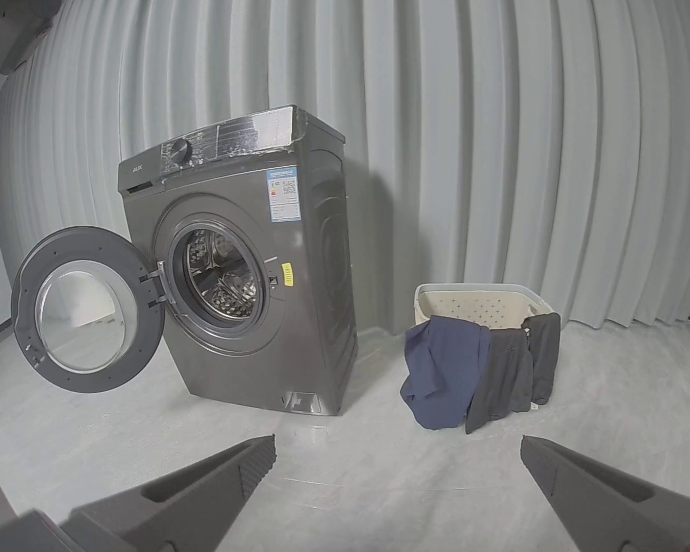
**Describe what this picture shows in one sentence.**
A dark grey washing machine with its round door open stands beside a cream basket with dark clothes draped over its edge, in front of pale curtains, with gripper jaws at the bottom of the view.

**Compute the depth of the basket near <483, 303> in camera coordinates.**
80.8 cm

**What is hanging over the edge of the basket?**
Navy blue and dark grey clothes are hanging over its edge.

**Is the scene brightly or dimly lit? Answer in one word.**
Brightly

